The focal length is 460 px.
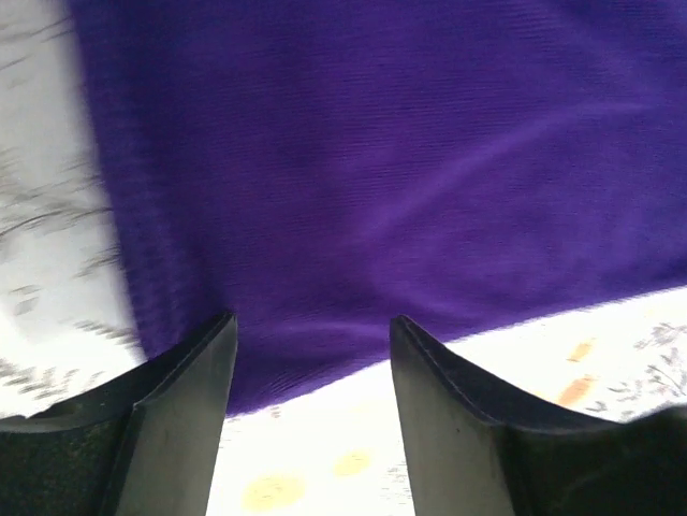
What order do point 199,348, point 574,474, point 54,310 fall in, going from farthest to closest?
1. point 54,310
2. point 199,348
3. point 574,474

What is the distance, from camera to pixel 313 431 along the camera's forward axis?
0.697 feet

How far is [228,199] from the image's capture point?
0.141 metres

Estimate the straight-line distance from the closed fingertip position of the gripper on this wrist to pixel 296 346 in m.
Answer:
0.032

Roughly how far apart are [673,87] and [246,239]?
6.95 inches

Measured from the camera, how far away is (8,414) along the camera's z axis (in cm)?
14.5

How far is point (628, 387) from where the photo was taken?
32.7 centimetres

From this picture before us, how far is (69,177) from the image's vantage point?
11.9cm

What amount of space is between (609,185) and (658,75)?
0.144 ft

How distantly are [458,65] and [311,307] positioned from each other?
0.095 meters

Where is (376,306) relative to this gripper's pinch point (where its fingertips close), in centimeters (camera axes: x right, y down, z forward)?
(2.3, -0.2, 3.4)

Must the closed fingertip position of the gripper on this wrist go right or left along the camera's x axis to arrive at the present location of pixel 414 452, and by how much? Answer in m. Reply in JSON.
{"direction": "right", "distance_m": 0.027}

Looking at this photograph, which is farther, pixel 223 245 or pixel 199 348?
pixel 223 245

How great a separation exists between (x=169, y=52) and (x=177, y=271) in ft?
0.212

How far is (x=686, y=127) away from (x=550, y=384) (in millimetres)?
152

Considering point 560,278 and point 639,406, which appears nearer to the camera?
point 560,278

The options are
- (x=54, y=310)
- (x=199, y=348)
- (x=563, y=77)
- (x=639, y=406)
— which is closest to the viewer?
(x=199, y=348)

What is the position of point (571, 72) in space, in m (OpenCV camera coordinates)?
(0.079, -0.065, 0.165)

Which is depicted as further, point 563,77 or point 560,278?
point 560,278

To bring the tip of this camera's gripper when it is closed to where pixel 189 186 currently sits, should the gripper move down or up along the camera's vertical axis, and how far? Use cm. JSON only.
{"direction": "up", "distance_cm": 4.2}

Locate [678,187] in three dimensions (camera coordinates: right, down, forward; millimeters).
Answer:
(153, -32, 218)

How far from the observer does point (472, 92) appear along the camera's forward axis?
153 mm

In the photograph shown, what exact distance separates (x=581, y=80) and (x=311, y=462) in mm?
200

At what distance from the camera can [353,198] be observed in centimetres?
15.6

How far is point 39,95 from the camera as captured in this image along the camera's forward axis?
108 mm

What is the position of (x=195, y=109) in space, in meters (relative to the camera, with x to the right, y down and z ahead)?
(-0.040, -0.040, 0.124)

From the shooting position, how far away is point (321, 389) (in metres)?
0.200
